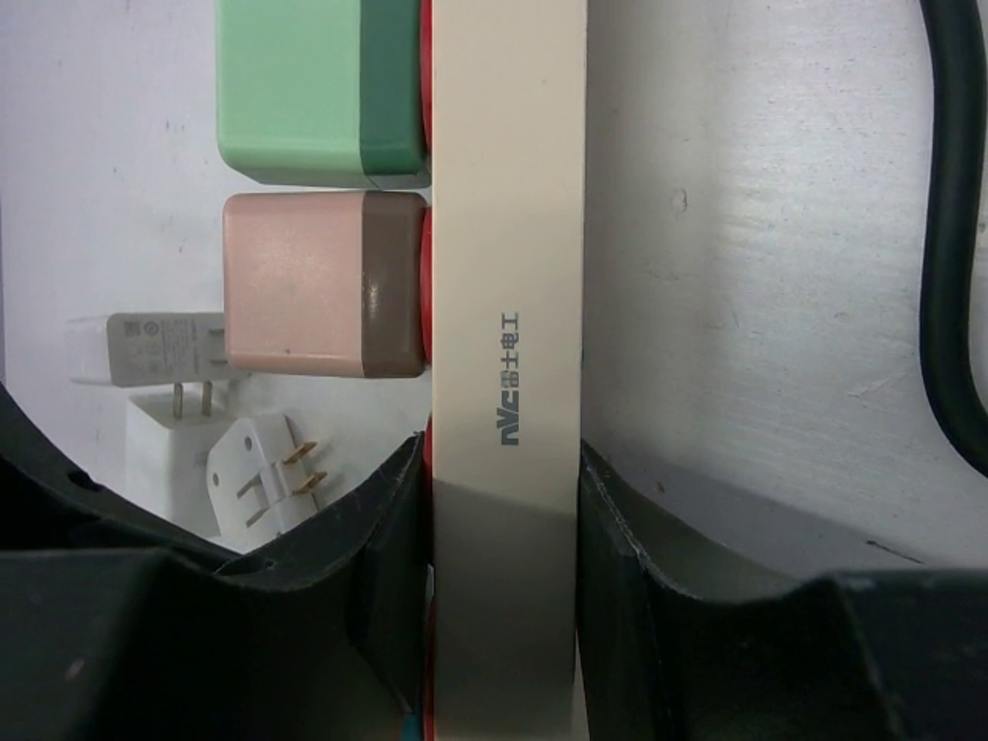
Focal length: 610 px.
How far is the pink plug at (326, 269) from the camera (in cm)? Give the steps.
Physical span ≈ 3.8 cm
Opposite edges: (326, 192), (326, 375)
Span in pixels = 375 - 192 = 183 px
Distance from the camera = focal length · physical span / span in pixels = 610 · 3.8 / 183 = 12.7 cm
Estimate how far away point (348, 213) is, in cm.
12.1
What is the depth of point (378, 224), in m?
0.119
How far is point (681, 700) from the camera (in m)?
0.060
